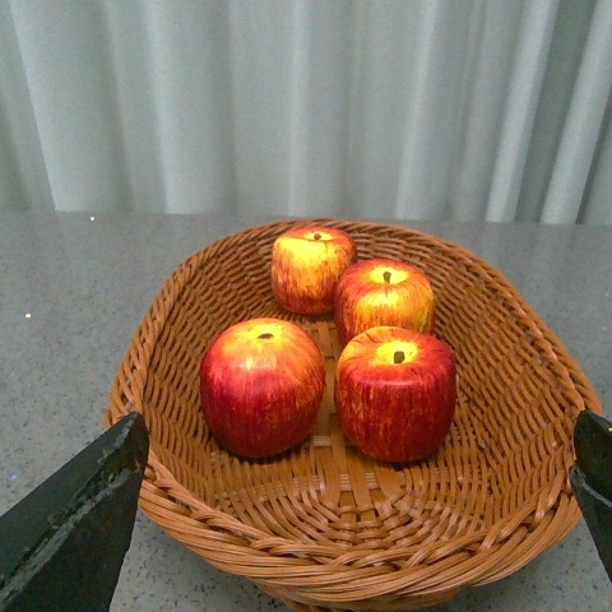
Let's figure out how wide one of the apples is.
Options: 29.5 cm | 2.8 cm | 13.5 cm | 6.2 cm

6.2 cm

For this image, determine the depth of the apples.
Options: 103.1 cm | 24.8 cm | 50.6 cm | 12.2 cm

24.8 cm

